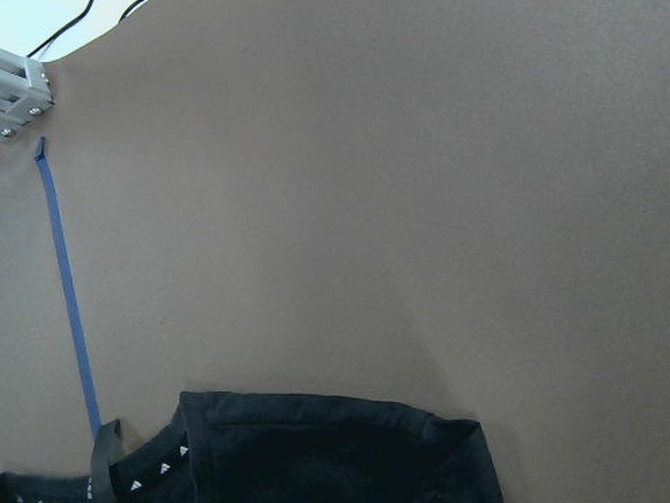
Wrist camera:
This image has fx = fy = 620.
Who's farther from the camera here, pixel [606, 262] or pixel [123, 400]?
A) pixel [606, 262]
B) pixel [123, 400]

B)

Please tell me the depth of pixel [34, 53] as seen from the camera.
A) 646 millimetres
B) 441 millimetres

A)

Need to know the nearer one: pixel [120, 272] or pixel [588, 416].
A) pixel [588, 416]
B) pixel [120, 272]

A)

whether pixel [258, 266] is farther from the viewer than pixel [35, 285]
A) Yes
B) No

B)

what is distance between pixel [35, 285] and pixel [606, 262]
A) 596 millimetres
B) 235 millimetres
C) 374 millimetres
D) 948 millimetres

C)

